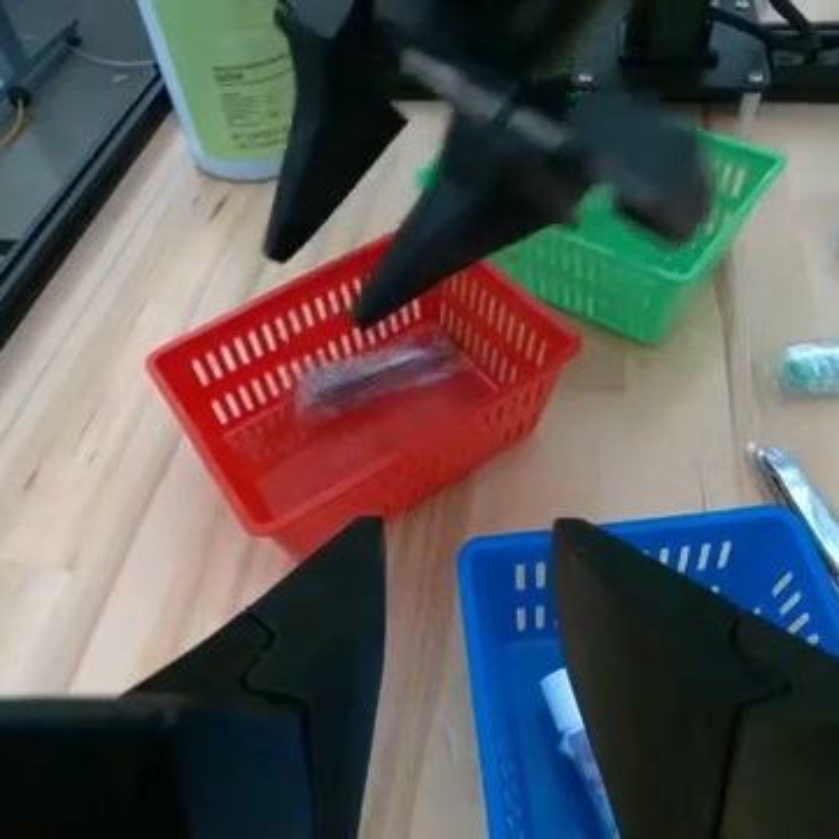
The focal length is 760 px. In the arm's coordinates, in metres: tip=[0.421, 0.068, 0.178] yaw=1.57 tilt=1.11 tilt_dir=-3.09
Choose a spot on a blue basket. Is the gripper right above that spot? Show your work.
Blue basket: at (742, 551)
Going straight down, the gripper lands at: (493, 818)
Gap right in the image ≈ 0.091 m
Gap up in the image ≈ 0.084 m
Image right, in the arm's axes = (cos(yaw), sin(yaw)) = (cos(1.57), sin(1.57)) = (0.001, 1.000)
Image up, in the arm's axes = (-sin(yaw), cos(yaw)) = (-1.000, 0.001)
Move = gap right · image right + gap up · image up = 0.091 · (0.001, 1.000) + 0.084 · (-1.000, 0.001) = (-0.084, 0.091) m
New position = tip + move = (0.421, 0.068) + (-0.084, 0.091) = (0.337, 0.159) m
Distance to move = √((-0.084)² + 0.091²) = 0.124 m
Lined up (within 0.02 m)? 0.124 ≥ 0.02, so no
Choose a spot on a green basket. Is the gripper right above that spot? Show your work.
Green basket: at (597, 266)
Going straight down, the gripper lands at: (493, 818)
Gap right in the image ≈ 0.069 m
Gap up in the image ≈ 0.240 m
Image right, in the arm's axes = (cos(yaw), sin(yaw)) = (cos(1.57), sin(1.57)) = (0.001, 1.000)
Image up, in the arm's axes = (-sin(yaw), cos(yaw)) = (-1.000, 0.001)
Move = gap right · image right + gap up · image up = 0.069 · (0.001, 1.000) + 0.240 · (-1.000, 0.001) = (-0.240, 0.069) m
New position = tip + move = (0.421, 0.068) + (-0.240, 0.069) = (0.181, 0.137) m
Distance to move = √((-0.240)² + 0.069²) = 0.250 m
Lined up (within 0.02 m)? 0.250 ≥ 0.02, so no
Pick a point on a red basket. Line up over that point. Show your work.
Red basket: at (229, 360)
Going straight down, the gripper lands at: (493, 818)
Gap right in the image ≈ -0.103 m
Gap up in the image ≈ 0.196 m
Image right, in the arm's axes = (cos(yaw), sin(yaw)) = (cos(1.57), sin(1.57)) = (0.001, 1.000)
Image up, in the arm's axes = (-sin(yaw), cos(yaw)) = (-1.000, 0.001)
Move = gap right · image right + gap up · image up = -0.103 · (0.001, 1.000) + 0.196 · (-1.000, 0.001) = (-0.196, -0.103) m
New position = tip + move = (0.421, 0.068) + (-0.196, -0.103) = (0.225, -0.035) m
Distance to move = √((-0.196)² + (-0.103)²) = 0.221 m
Lined up before the move (within 0.02 m)? 0.221 ≥ 0.02, so no
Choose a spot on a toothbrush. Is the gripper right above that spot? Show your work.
Toothbrush: at (830, 364)
Going straight down, the gripper lands at: (493, 818)
Gap right in the image ≈ 0.169 m
Gap up in the image ≈ 0.196 m
Image right, in the arm's axes = (cos(yaw), sin(yaw)) = (cos(1.57), sin(1.57)) = (0.001, 1.000)
Image up, in the arm's axes = (-sin(yaw), cos(yaw)) = (-1.000, 0.001)
Move = gap right · image right + gap up · image up = 0.169 · (0.001, 1.000) + 0.196 · (-1.000, 0.001) = (-0.196, 0.169) m
New position = tip + move = (0.421, 0.068) + (-0.196, 0.169) = (0.225, 0.237) m
Distance to move = √((-0.196)² + 0.169²) = 0.259 m
Lined up (within 0.02 m)? 0.259 ≥ 0.02, so no
